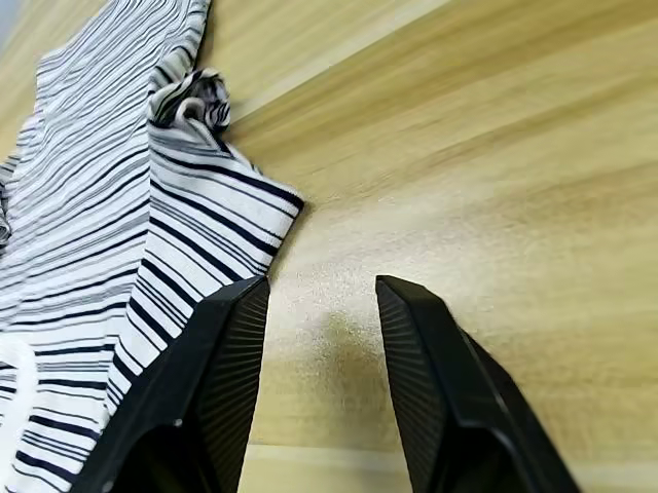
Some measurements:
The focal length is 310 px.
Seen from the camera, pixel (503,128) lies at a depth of 11.1 cm.
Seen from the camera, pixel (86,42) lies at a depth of 32.7 cm.
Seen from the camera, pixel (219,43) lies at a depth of 20.2 cm.
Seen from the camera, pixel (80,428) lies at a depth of 17.4 cm.
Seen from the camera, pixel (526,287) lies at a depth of 9.7 cm.
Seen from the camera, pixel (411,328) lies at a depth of 6.8 cm.
